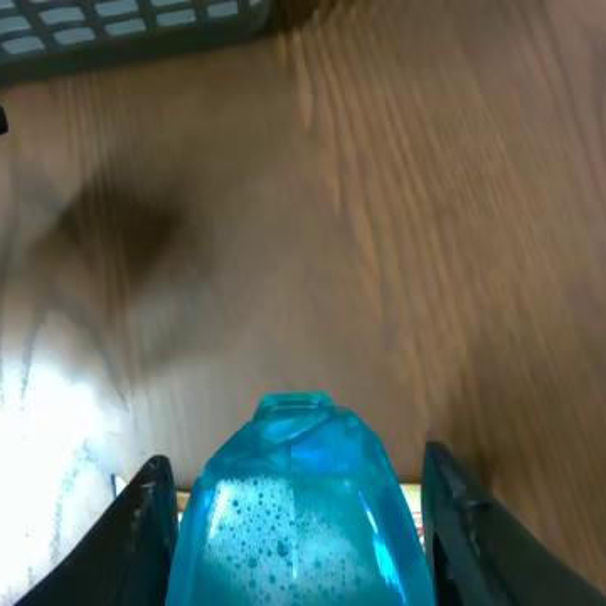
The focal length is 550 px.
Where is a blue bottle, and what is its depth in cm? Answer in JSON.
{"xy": [297, 532], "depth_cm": 7.5}
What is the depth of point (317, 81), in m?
0.429
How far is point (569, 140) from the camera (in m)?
0.416
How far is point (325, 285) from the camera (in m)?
0.391
